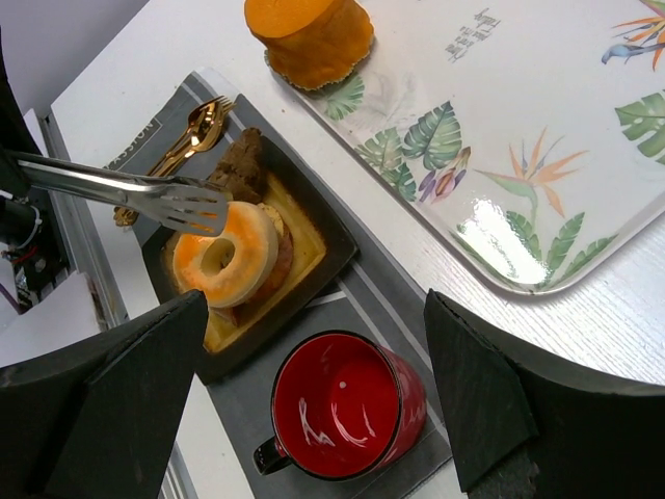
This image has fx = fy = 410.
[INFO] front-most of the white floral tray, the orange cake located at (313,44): The white floral tray.
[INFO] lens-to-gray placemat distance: 348 millimeters.
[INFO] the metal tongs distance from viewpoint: 278 millimeters.
